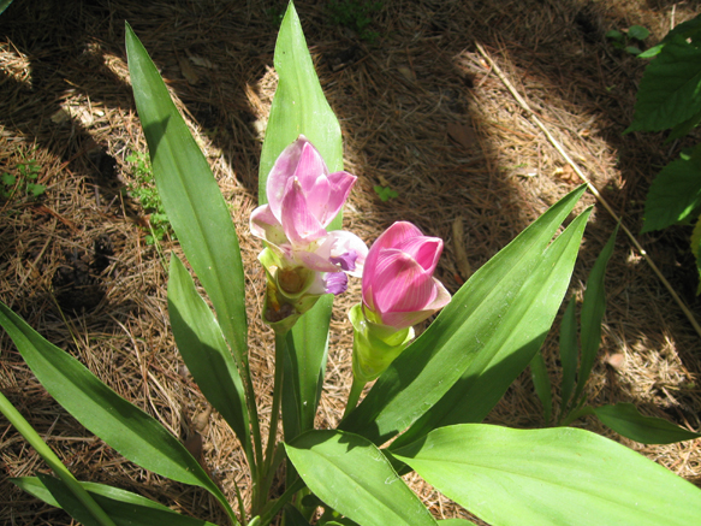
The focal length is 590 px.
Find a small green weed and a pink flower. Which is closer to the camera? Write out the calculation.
Small green weed: at (148, 196), depth ~ 74.6 cm
Pink flower: at (308, 220), depth ~ 39.4 cm
Depths: 39.4 < 74.6
Closer: pink flower
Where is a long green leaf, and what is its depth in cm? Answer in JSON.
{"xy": [191, 200], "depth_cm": 52.1}
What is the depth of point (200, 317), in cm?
57.6
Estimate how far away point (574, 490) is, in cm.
41.1
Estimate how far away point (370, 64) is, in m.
0.987
